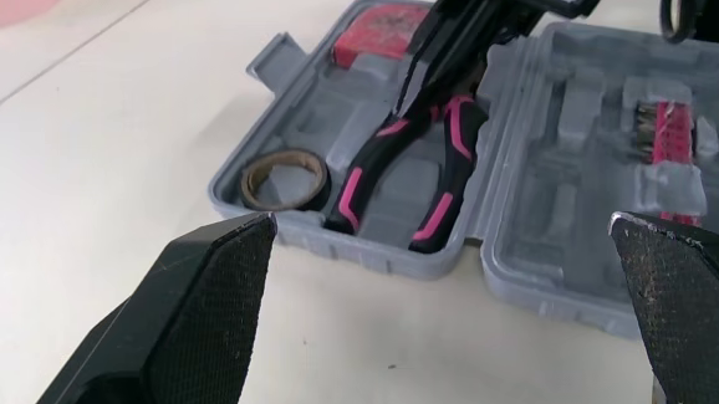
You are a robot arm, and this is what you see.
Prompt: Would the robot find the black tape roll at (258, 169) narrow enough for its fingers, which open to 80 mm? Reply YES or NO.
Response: YES

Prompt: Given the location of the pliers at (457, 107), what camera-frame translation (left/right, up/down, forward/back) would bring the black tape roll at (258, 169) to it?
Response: right 101 mm; up 33 mm; forward 16 mm

